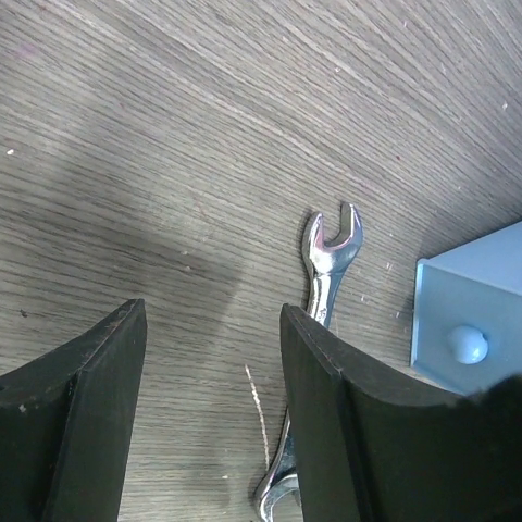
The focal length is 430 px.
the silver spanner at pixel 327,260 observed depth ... 20 cm
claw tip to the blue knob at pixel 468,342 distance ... 14 cm
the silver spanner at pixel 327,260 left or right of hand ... Right
